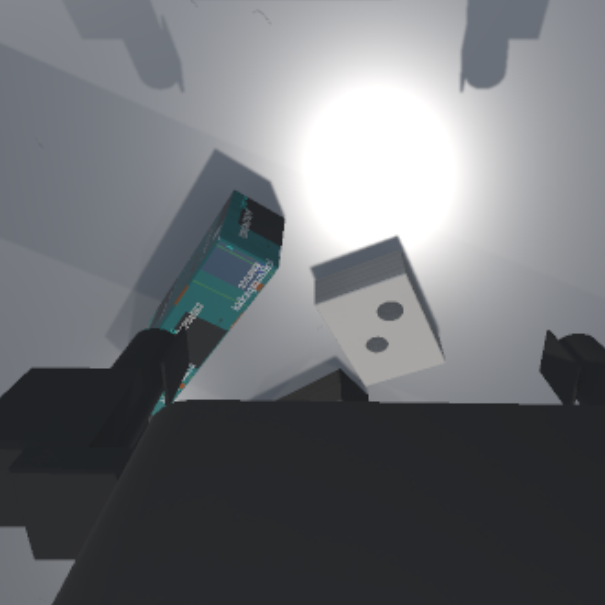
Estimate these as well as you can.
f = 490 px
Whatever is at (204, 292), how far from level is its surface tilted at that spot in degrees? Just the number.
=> 0
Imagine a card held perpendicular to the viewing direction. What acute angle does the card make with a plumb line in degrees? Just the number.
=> 49
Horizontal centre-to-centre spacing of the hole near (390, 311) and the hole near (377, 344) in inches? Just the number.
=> 0.9
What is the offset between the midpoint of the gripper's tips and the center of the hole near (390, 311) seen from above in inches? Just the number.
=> 2.2
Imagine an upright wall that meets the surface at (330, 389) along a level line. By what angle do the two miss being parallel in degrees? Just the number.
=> 0
